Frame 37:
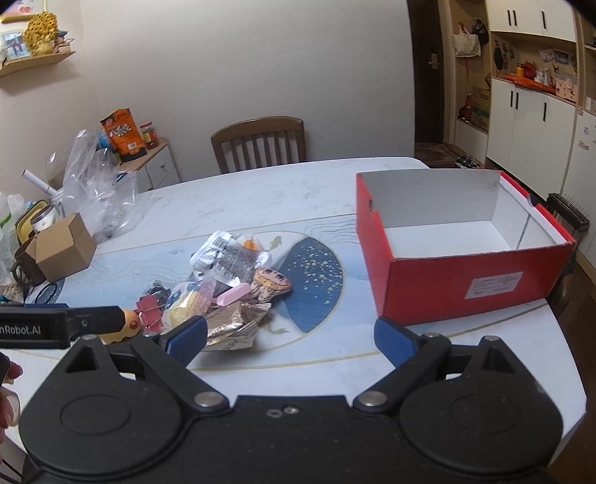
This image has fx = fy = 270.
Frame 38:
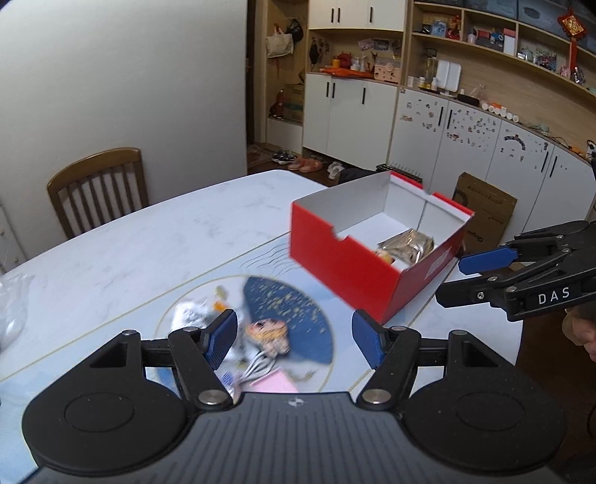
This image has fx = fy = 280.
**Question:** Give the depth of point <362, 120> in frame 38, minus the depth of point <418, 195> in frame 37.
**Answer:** 1712 mm

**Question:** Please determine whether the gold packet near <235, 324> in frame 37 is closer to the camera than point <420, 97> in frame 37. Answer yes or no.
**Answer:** Yes

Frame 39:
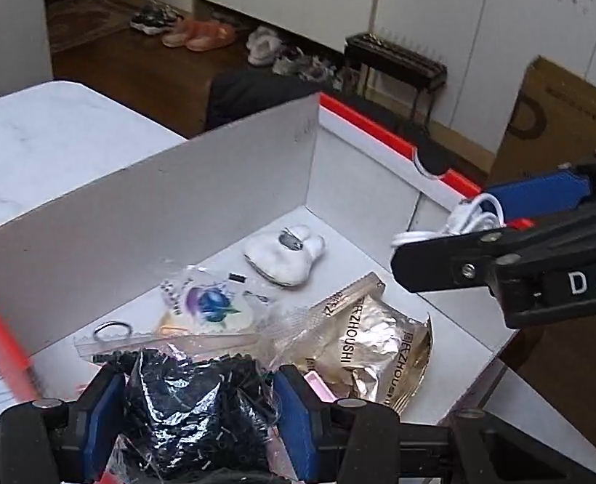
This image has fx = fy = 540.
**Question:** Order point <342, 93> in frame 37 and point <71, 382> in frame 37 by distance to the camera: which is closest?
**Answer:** Point <71, 382> in frame 37

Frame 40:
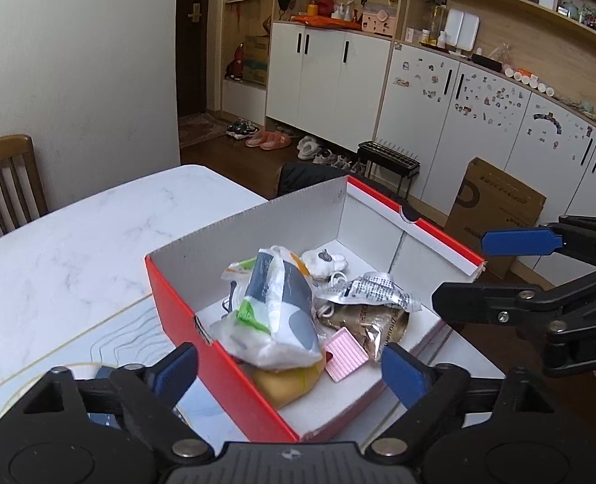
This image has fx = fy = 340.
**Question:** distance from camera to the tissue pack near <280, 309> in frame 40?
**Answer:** Approx. 245 mm

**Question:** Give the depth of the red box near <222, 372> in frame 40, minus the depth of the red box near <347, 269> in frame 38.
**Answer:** -151 mm

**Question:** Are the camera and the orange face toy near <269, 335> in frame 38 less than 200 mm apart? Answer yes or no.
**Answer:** No

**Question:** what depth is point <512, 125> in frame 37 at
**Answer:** Approx. 1549 mm

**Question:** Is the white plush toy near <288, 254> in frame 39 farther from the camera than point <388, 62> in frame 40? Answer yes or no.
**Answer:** No

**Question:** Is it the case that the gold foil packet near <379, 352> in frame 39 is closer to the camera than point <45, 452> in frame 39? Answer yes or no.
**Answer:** No

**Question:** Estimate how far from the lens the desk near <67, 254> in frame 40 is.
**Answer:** Approx. 419 mm

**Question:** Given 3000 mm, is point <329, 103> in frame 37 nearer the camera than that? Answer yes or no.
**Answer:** Yes

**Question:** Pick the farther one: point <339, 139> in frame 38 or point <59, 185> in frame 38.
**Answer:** Point <339, 139> in frame 38

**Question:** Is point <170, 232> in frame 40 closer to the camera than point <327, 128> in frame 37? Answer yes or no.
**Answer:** Yes

